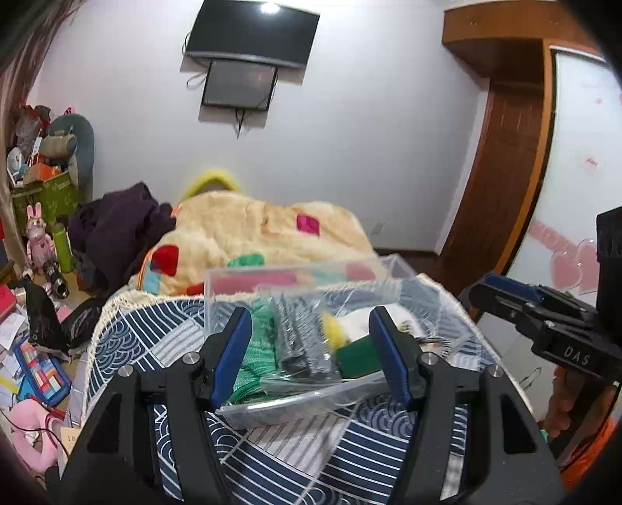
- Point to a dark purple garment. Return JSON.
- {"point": [116, 232]}
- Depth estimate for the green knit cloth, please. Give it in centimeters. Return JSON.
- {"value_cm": 18.6}
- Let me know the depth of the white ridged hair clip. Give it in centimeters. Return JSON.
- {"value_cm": null}
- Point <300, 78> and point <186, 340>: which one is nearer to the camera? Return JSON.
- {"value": "point <186, 340>"}
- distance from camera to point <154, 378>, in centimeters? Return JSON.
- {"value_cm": 6.4}
